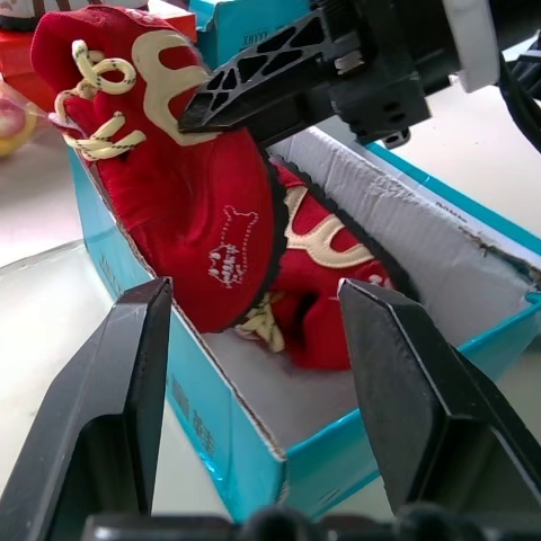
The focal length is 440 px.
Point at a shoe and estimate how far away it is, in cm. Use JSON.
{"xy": [295, 320], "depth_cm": 21.5}
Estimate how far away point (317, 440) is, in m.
0.110
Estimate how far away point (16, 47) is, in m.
0.340
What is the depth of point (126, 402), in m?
0.061
